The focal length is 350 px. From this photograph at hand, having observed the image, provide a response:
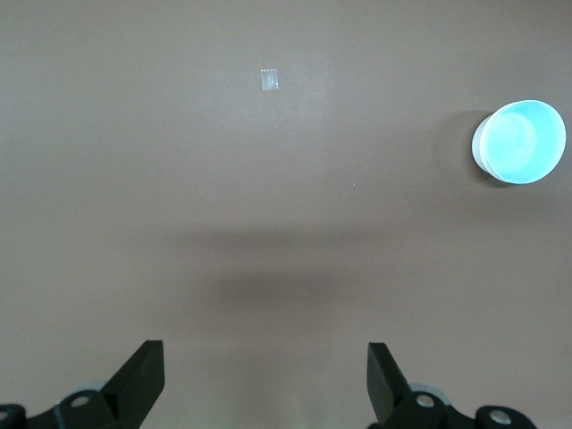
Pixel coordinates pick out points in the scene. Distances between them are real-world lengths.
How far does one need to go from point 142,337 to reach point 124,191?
25.3 centimetres

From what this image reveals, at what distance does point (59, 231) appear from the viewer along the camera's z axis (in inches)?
21.94

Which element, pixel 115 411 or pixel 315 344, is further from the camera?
pixel 315 344

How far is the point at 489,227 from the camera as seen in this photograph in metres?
0.575

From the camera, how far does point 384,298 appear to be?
594mm

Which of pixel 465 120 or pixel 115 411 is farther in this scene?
pixel 465 120

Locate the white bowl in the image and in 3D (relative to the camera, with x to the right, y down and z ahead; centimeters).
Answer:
[479, 148], at (29.4, -10.7, 53.0)

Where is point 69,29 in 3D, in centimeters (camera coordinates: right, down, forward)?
(-32.1, -27.7, 50.1)

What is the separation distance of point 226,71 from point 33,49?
0.929 ft

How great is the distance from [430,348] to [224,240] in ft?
1.342

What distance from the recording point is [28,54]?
506 mm

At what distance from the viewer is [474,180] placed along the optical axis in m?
0.560

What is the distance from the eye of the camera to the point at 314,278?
58.3cm

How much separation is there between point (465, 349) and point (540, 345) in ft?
0.451

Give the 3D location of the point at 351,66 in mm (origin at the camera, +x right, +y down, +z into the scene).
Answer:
(95, -230, 522)

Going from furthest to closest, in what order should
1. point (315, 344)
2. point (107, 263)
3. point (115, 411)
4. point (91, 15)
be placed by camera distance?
point (315, 344), point (107, 263), point (91, 15), point (115, 411)

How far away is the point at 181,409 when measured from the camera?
62.5 centimetres

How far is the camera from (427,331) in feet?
1.993
